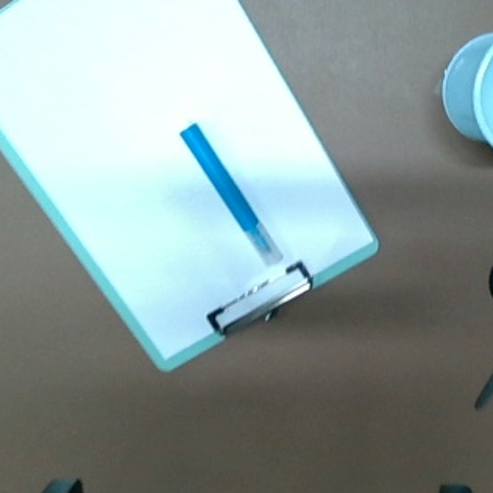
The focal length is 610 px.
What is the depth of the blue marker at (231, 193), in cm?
48.5
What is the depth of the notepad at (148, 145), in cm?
49.6
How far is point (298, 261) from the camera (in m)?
0.51
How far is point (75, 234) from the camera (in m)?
0.50
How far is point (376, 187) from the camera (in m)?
0.49
